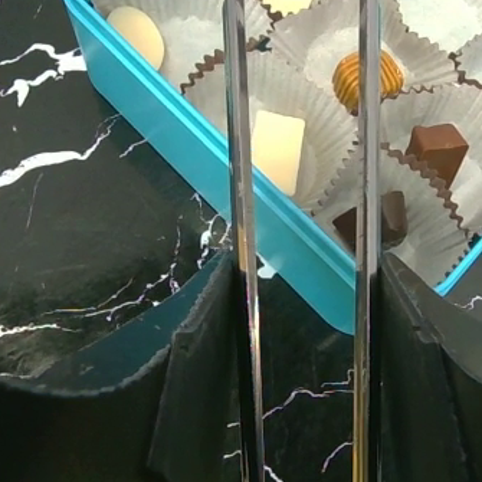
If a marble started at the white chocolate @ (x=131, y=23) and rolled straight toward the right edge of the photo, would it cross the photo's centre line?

Yes

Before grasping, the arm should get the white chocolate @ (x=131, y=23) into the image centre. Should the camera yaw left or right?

Left

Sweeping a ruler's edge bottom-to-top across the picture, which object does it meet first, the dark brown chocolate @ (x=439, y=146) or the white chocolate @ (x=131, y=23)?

The dark brown chocolate

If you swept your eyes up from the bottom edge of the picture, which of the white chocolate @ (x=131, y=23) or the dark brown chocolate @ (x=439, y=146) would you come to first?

The dark brown chocolate

